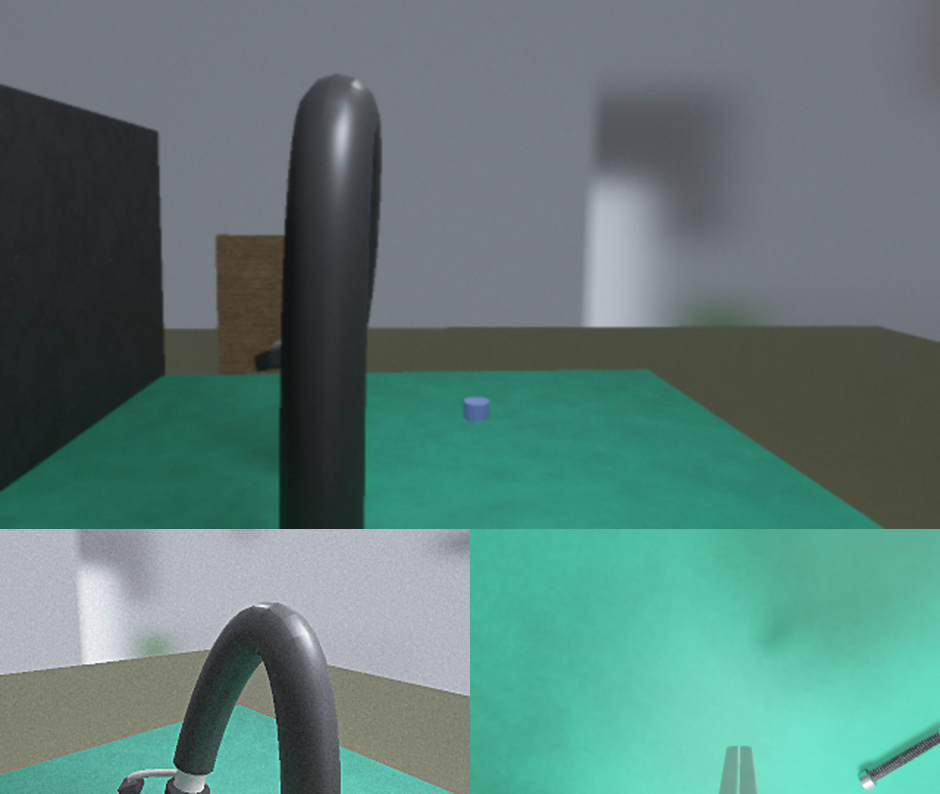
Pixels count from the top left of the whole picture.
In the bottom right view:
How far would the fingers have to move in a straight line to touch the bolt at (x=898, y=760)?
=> approximately 84 mm
